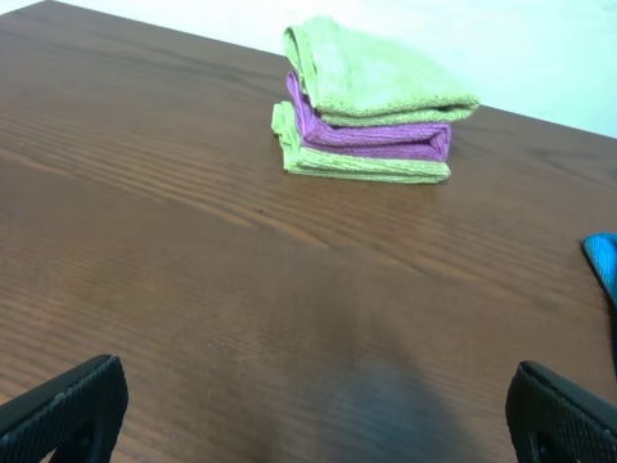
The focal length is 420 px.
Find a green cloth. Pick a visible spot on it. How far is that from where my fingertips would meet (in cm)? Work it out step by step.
Where the fingertips would meet: at (309, 379), depth ≈ 9.5 cm
Green cloth: at (372, 84), depth ≈ 35.1 cm
Forward = object depth - fingertip depth = 35.1 - 9.5 = 25.6 cm
Right of the fingertips ≈ 5.0 cm
Down from the fingertips ≈ -15.8 cm
Distance = √(forward² + right² + down²) = √(25.6² + 5.0² + (-15.8)²) = 30.5 cm
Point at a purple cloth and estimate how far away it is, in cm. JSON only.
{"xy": [418, 140], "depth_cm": 37.8}
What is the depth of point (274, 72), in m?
0.547
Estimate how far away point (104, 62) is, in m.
0.499
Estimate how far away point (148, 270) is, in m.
0.285
